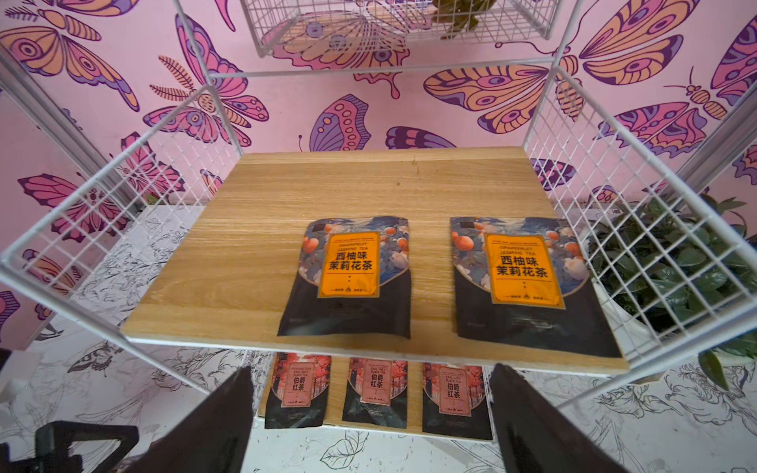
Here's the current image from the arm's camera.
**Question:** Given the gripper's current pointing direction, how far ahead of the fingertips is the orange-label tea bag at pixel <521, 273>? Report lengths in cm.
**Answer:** 8cm

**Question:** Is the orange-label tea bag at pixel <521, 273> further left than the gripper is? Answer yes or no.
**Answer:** no

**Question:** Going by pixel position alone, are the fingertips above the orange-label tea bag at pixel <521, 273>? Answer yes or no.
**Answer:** no

